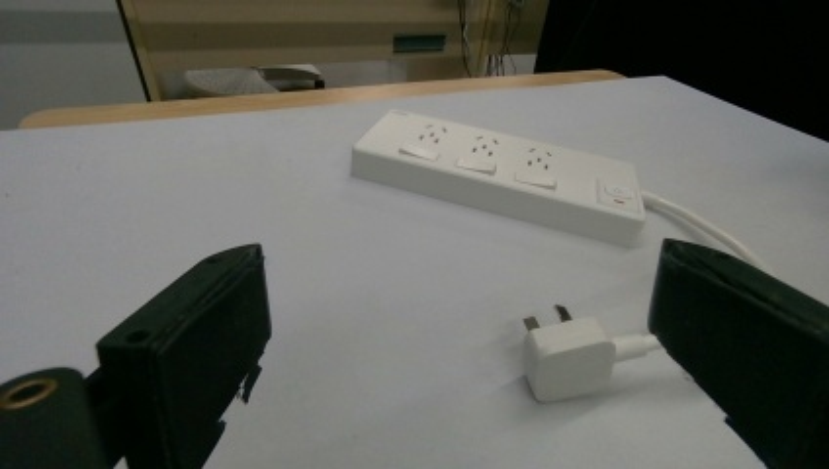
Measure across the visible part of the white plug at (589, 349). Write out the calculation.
Real size: about 3.4 cm
Edges: (580, 318), (601, 388)
Size in the image = sqrt((601 - 580)^2 + (388 - 318)^2) = 73 px
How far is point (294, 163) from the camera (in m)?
0.341
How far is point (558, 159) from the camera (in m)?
0.336
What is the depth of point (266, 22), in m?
1.314
